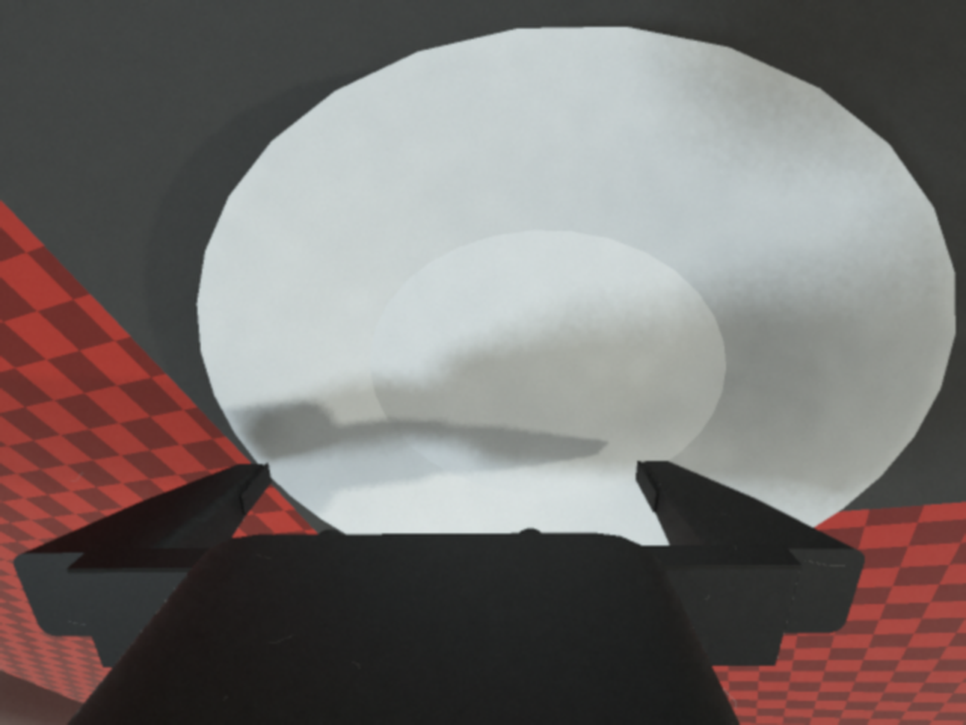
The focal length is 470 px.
Q: in the gripper's frame, how should the end effector translate to align with the plate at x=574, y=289? No need to be exact. Reply in plain English. Jog 3 centimeters right and 5 centimeters up.
the spot at x=405, y=348 relative to the jaws, all three axes please
No need to be exact. Reply in plain English. Shift 1 centimeter left, 3 centimeters up and 1 centimeter forward.
Up or down, going by the wrist camera, to point the end effector at the spot at x=0, y=322? Reply in plain English. Shift up.
What's the distance from the claw tips to the spot at x=76, y=458? No need to be exact. Reply in plain English. I'd put it at 16 centimeters.
